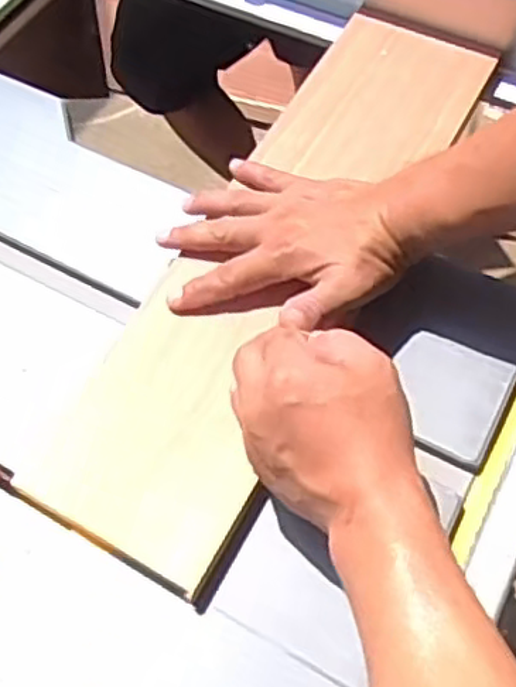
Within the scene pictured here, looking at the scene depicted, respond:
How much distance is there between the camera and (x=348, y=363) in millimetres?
442

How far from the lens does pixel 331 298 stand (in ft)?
1.674

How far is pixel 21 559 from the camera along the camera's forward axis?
20.04 inches

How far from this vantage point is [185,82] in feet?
4.118

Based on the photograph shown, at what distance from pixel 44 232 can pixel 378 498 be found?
0.353 m

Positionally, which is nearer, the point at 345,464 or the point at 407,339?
the point at 345,464

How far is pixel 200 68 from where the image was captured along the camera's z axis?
4.029 feet

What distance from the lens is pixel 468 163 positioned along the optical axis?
18.69 inches

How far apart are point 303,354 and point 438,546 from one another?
116 millimetres

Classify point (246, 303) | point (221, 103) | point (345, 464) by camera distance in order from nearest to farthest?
point (345, 464)
point (246, 303)
point (221, 103)

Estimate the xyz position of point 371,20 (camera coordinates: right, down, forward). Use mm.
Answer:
(99, -282, 697)

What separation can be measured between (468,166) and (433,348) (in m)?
0.136

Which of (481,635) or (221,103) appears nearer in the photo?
(481,635)

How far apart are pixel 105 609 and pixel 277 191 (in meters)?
0.296

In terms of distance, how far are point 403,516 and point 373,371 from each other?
0.077m

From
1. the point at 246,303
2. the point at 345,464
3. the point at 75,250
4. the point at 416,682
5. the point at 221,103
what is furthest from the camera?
the point at 221,103

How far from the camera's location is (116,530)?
50.2 centimetres

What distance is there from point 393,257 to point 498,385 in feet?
0.362

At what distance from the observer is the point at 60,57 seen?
1471mm

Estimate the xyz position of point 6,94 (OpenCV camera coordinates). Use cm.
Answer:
(-22.0, -21.8, 70.5)

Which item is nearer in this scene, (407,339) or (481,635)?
(481,635)

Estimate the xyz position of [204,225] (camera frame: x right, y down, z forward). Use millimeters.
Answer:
(-38, -83, 573)

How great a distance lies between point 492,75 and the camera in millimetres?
647
